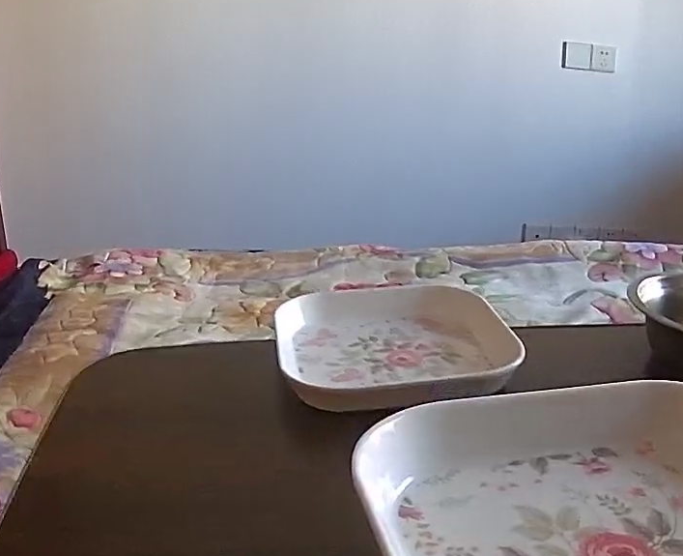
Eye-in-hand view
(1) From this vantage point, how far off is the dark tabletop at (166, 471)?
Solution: Close to 0.35 m.
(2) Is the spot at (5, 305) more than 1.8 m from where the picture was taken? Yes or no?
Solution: No.
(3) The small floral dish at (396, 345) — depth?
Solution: Depth: 0.47 m.
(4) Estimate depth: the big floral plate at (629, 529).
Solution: The big floral plate at (629, 529) sits about 0.17 m away.
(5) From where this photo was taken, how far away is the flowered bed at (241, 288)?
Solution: I'd estimate 1.34 m.
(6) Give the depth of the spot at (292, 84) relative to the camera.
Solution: 2.09 m, roughly.
